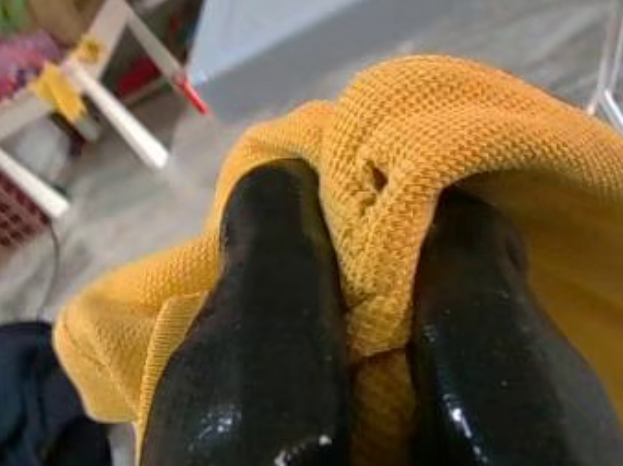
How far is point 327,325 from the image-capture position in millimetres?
63

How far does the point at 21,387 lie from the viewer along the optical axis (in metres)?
0.62

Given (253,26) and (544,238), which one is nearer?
(544,238)

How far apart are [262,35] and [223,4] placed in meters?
0.10

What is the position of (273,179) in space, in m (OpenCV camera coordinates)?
(-0.004, -0.006, 0.082)

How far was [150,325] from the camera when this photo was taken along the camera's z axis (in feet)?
0.39

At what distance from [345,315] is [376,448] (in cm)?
1.1

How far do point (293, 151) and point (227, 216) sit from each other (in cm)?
1.4

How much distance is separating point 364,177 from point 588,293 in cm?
4.7

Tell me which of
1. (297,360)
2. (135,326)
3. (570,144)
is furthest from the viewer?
(135,326)

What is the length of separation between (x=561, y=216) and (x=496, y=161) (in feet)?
0.06

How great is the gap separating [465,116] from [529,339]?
0.98 inches

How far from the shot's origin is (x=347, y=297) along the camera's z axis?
0.07 m

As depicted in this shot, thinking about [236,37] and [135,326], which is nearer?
[135,326]

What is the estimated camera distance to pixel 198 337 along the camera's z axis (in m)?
0.06

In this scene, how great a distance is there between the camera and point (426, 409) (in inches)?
2.49

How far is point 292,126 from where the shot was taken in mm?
95

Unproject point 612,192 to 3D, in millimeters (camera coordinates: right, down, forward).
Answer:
(34, -5, 85)

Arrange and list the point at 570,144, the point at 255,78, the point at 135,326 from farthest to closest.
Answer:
the point at 255,78 > the point at 135,326 > the point at 570,144

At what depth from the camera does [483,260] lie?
70 millimetres

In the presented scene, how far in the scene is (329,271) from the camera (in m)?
0.07

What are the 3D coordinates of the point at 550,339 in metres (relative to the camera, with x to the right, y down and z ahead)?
(0.020, 0.009, 0.063)

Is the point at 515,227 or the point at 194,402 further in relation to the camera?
the point at 515,227
